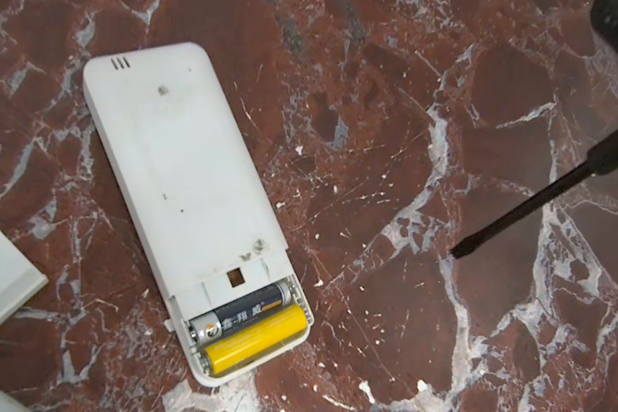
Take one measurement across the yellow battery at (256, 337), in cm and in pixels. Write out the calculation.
True size ~ 4.5 cm
Edges: (205, 365), (304, 312)
Size in pixels = sqrt((304 - 205)**2 + (365 - 312)**2) = 112 px
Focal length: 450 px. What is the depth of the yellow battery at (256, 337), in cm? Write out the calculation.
Distance from the camera = focal length * true size / size in pixels = 450 * 4.5 / 112 = 18.1 cm
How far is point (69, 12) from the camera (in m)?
0.198
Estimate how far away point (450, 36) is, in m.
0.273
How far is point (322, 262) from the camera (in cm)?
21.0
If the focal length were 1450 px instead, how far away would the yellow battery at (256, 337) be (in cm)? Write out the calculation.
Distance from the camera = focal length * true size / size in pixels = 1450 * 4.5 / 112 = 58.3 cm
